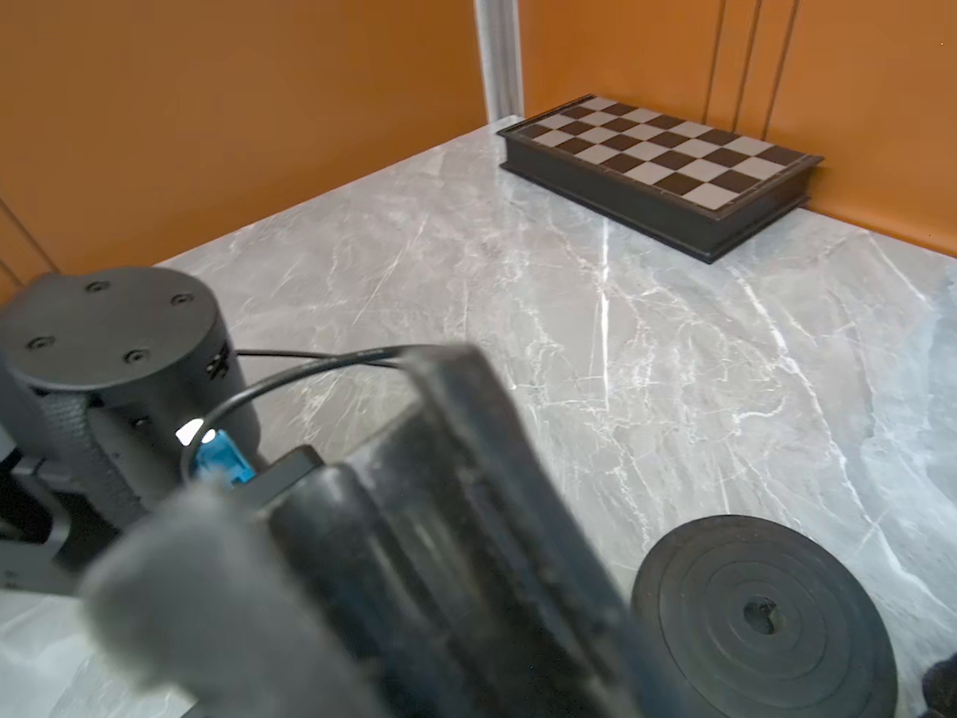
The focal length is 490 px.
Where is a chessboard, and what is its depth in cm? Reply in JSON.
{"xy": [605, 150], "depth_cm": 52.1}
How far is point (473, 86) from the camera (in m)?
0.722
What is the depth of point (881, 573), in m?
0.246
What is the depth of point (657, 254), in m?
0.451
